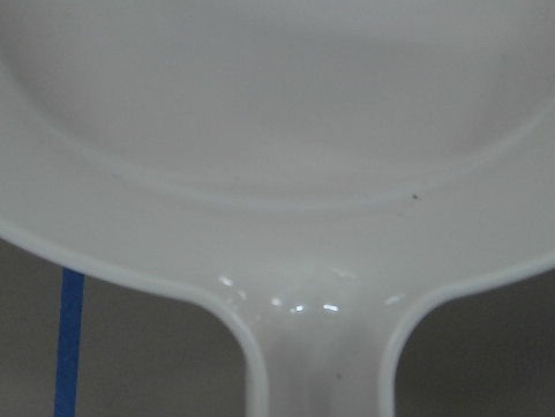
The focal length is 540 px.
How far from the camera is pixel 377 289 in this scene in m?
0.132

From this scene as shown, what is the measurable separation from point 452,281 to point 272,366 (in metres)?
0.046

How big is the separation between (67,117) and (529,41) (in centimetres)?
14.0

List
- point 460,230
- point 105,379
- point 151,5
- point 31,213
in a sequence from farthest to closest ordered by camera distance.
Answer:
point 105,379 → point 151,5 → point 460,230 → point 31,213

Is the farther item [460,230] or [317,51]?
[317,51]

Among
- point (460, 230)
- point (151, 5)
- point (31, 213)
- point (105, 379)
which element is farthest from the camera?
point (105, 379)

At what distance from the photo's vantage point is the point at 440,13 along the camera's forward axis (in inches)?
6.63

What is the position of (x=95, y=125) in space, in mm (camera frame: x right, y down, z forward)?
(-52, -24, 154)

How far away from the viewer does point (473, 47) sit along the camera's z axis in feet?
0.559

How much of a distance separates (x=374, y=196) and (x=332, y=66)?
42 millimetres

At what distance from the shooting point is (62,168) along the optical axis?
0.461 feet

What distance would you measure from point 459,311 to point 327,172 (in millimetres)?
137

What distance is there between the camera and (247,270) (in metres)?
0.133

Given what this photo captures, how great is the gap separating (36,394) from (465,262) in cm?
21.8

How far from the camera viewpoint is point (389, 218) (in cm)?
15.0

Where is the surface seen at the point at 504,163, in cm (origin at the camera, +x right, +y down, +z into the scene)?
(6.5, -1.3, 15.6)

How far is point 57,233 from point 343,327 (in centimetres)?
6.9

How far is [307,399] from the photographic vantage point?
0.122 meters

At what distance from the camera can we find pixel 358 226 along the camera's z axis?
0.149m

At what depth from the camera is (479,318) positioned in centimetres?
26.1

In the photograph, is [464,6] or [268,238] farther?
[464,6]

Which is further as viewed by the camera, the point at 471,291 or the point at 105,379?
the point at 105,379

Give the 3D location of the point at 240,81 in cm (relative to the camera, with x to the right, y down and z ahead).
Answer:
(-1.1, -3.8, 16.3)
